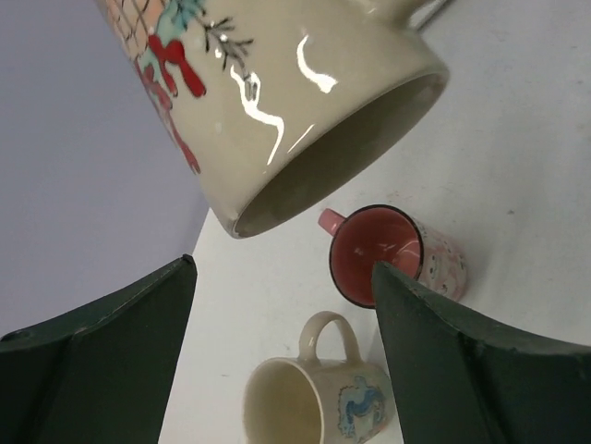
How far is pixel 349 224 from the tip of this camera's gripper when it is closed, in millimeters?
183

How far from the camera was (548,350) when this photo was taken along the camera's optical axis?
0.200ft

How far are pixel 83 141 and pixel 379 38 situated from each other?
0.533m

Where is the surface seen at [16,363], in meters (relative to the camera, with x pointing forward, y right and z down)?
(0.056, -0.043, 0.021)

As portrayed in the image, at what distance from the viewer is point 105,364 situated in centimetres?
8.2

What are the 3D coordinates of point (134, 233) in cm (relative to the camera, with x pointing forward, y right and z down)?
(60.2, -26.5, 1.2)

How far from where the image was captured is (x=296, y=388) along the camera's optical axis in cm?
35.8

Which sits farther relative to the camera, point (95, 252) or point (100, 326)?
point (95, 252)

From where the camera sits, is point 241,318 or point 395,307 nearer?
point 395,307

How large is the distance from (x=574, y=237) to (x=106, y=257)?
60.8 cm

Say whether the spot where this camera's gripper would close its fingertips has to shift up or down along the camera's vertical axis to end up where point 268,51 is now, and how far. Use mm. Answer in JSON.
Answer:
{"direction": "up", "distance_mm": 62}

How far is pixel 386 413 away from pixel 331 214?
0.203 m

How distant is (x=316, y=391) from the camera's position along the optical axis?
0.914 ft

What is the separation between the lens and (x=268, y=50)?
92mm

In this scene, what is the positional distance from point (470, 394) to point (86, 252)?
605 mm

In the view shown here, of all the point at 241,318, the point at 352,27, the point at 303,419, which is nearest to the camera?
the point at 352,27

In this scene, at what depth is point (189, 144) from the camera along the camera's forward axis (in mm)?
113

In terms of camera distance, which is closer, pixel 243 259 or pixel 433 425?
pixel 433 425

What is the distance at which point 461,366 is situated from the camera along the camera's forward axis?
69mm

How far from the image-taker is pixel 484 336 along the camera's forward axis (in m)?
0.073

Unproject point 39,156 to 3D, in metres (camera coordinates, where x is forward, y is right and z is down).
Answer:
(0.481, -0.341, -0.093)

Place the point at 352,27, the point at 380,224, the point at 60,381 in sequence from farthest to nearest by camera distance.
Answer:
the point at 380,224
the point at 352,27
the point at 60,381

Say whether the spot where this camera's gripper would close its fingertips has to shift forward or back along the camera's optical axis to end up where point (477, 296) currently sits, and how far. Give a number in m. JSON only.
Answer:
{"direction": "forward", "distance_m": 0.195}

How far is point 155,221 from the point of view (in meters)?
0.622

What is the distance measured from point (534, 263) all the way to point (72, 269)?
1.968 ft

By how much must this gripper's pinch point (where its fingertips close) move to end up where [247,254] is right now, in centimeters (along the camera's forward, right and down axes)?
(42.2, -6.7, 2.8)

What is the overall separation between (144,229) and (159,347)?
0.542 meters
